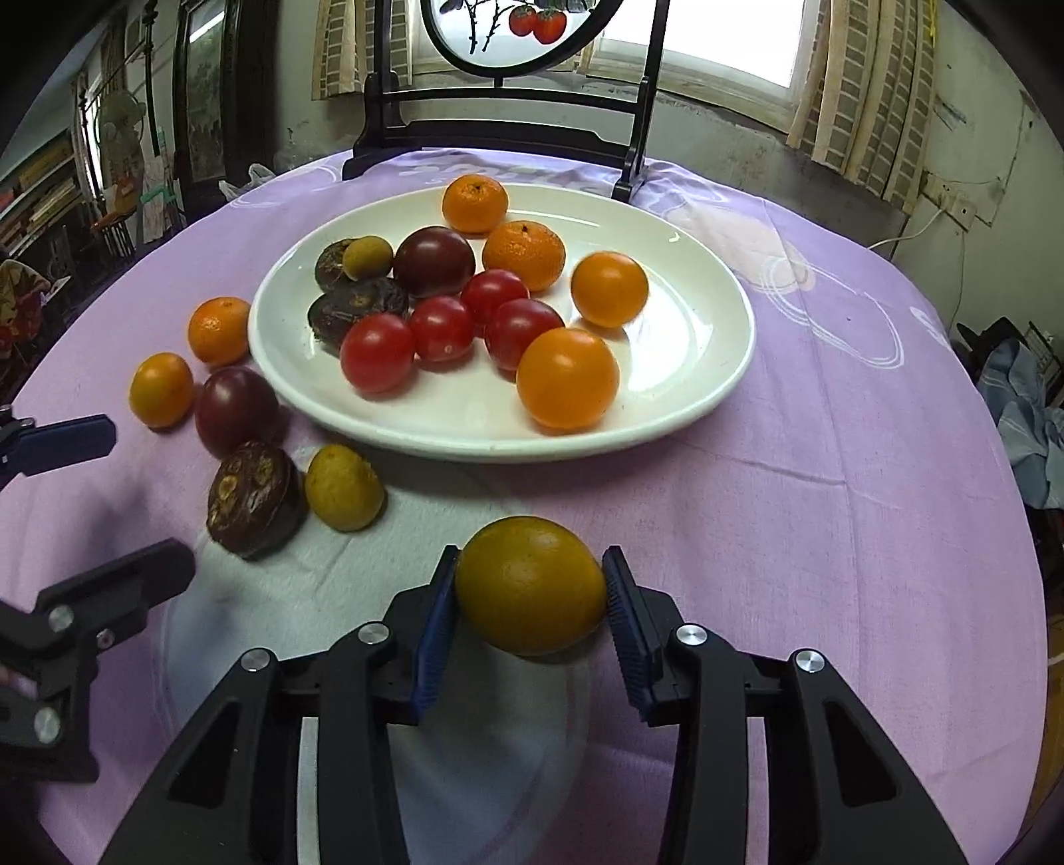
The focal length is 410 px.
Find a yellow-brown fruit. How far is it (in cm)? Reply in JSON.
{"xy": [531, 586], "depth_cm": 9.3}
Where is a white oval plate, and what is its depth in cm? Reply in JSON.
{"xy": [699, 400], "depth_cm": 13.1}
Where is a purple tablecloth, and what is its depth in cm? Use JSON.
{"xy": [832, 466], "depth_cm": 16.4}
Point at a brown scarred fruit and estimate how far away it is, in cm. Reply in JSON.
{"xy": [257, 498], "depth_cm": 11.1}
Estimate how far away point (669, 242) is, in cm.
23.0
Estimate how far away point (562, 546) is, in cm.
10.0
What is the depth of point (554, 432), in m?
0.15
